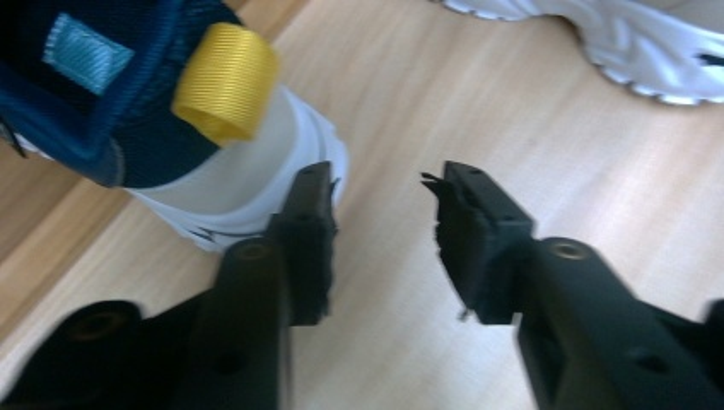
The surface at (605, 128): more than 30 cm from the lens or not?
No

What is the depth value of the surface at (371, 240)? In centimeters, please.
18.2 cm

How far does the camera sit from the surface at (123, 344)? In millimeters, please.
56 mm

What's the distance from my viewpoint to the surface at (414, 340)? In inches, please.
6.8 in

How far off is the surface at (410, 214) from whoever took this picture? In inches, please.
7.3 in

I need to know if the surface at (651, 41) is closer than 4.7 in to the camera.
No

